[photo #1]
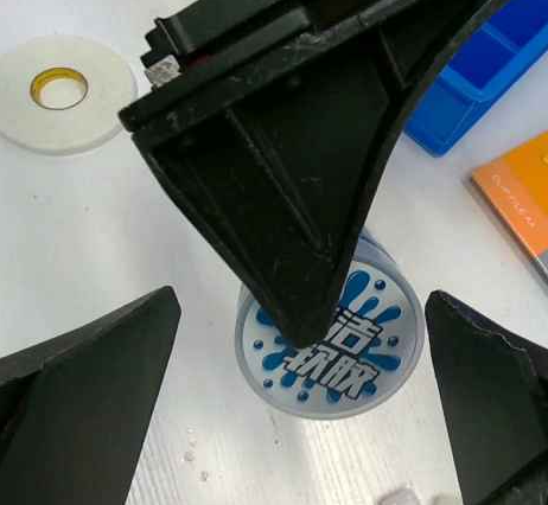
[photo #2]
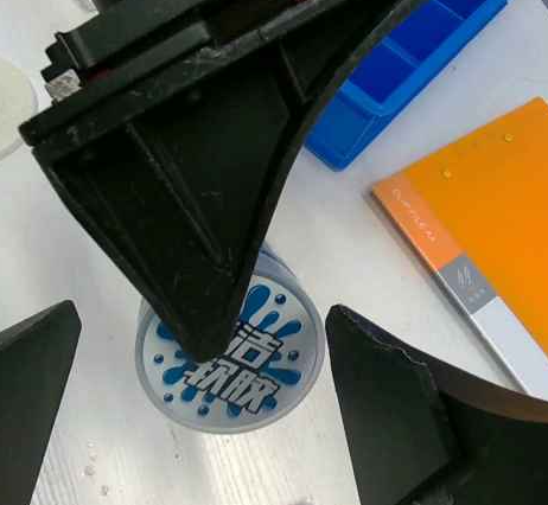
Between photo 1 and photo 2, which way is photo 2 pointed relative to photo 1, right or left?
Right
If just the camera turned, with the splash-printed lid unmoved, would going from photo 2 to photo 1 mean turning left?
Yes
